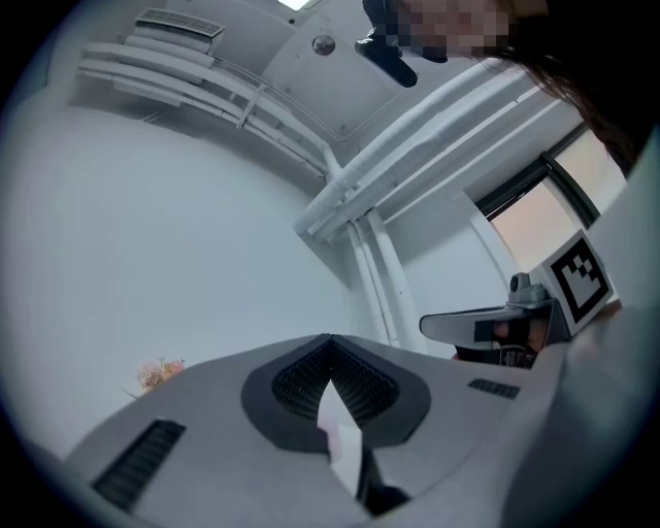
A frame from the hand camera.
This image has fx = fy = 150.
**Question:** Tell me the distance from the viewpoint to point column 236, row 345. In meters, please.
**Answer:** 0.560 m

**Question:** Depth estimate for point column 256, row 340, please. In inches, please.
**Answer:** 24.9 in

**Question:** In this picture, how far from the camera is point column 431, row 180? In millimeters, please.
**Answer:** 1012 mm

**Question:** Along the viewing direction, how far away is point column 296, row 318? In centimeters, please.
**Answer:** 84.7 cm

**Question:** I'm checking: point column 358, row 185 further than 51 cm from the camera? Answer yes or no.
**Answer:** yes

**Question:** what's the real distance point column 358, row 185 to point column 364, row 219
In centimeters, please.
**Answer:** 29.0 cm

